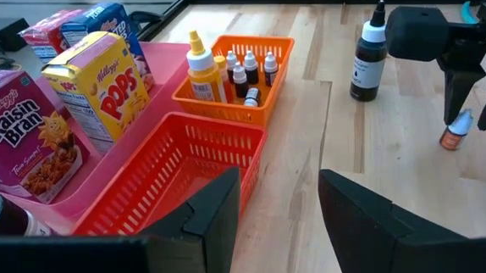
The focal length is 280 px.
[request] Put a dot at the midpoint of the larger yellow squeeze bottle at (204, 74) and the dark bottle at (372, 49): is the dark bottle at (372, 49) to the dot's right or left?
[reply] right
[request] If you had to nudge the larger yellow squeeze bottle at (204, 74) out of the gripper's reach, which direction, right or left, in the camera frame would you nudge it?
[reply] left
